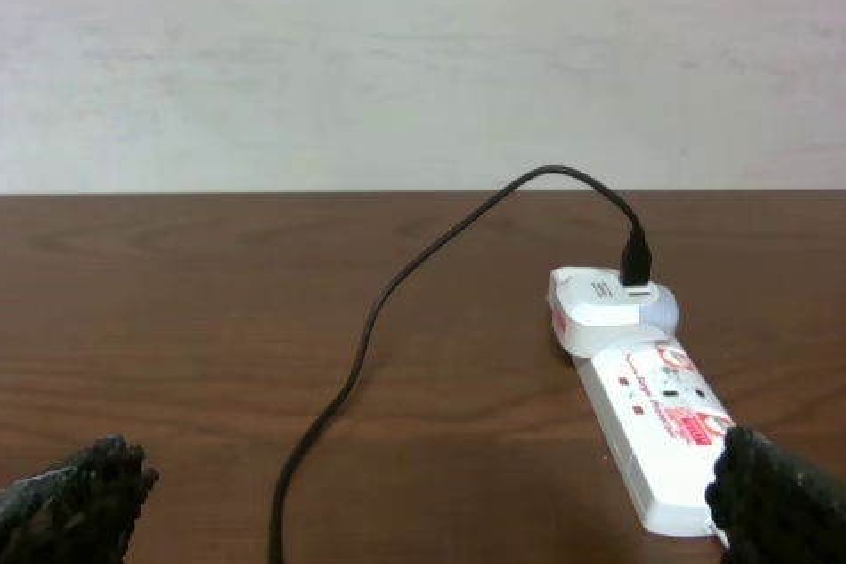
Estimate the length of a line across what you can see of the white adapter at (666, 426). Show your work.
True size ≈ 15.6 cm
Opposite edges: (594, 269), (709, 520)
Size in the image = √((709 - 594)² + (520 - 269)²) = 276 px
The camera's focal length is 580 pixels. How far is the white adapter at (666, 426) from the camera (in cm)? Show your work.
Distance = focal length · true size / size in the image = 580 · 15.6 / 276 = 32.8 cm
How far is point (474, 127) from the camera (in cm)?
58.4
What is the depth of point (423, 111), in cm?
57.4
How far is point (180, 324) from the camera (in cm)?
41.2
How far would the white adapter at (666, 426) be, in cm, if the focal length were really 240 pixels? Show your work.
Distance = focal length · true size / size in the image = 240 · 15.6 / 276 = 13.6 cm
